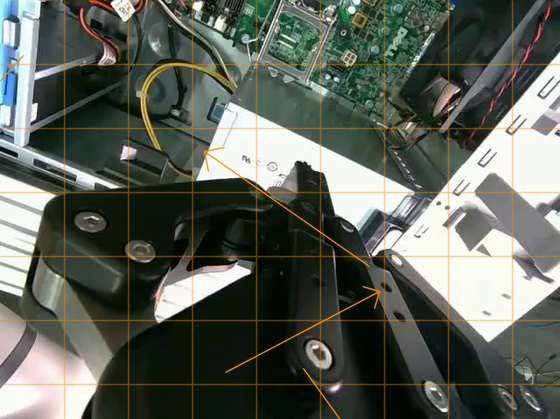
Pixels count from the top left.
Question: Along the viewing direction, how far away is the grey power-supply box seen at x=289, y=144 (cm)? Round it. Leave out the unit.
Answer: 21

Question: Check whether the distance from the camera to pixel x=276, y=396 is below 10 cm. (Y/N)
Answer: Y

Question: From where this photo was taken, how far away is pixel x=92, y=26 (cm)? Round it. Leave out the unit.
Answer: 31

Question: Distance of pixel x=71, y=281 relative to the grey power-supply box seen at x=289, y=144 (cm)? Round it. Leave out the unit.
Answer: 16

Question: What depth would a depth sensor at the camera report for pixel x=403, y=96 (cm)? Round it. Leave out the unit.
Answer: 27

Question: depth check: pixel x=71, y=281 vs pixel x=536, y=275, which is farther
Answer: pixel x=536, y=275

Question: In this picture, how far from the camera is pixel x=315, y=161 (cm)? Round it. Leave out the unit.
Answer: 22

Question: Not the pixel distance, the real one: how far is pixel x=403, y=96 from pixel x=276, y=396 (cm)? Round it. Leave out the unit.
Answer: 26

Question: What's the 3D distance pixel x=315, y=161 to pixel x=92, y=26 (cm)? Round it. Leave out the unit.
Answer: 26

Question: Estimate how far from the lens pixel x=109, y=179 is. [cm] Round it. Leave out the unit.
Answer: 23

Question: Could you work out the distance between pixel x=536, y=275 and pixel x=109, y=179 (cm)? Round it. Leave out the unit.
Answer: 48

